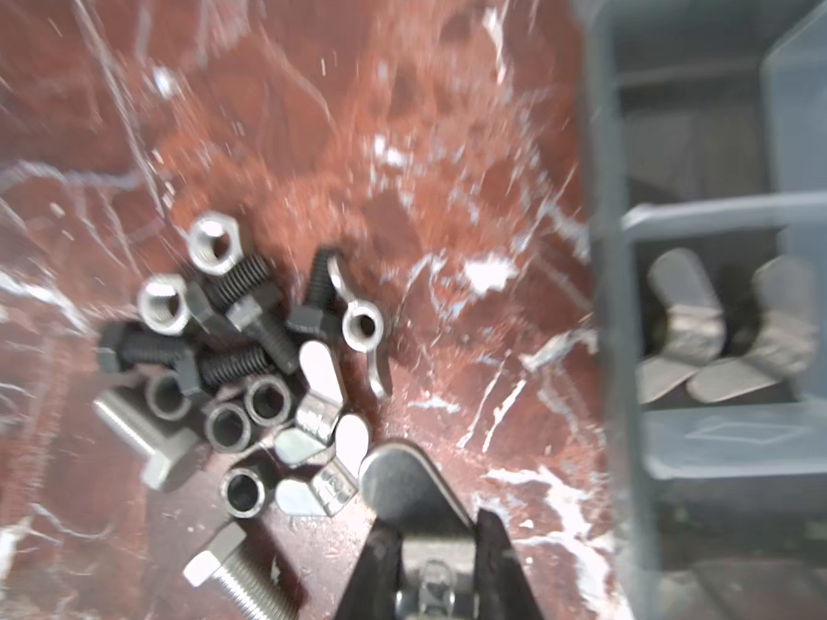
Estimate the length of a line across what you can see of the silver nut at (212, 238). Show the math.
Real span: about 2.6 cm
Endpoints: (207, 212), (221, 275)
Span in the image = sqrt((221 - 207)^2 + (275 - 212)^2) = 65 px
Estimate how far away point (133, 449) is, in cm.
19.8
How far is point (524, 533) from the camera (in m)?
0.17
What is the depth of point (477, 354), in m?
0.18
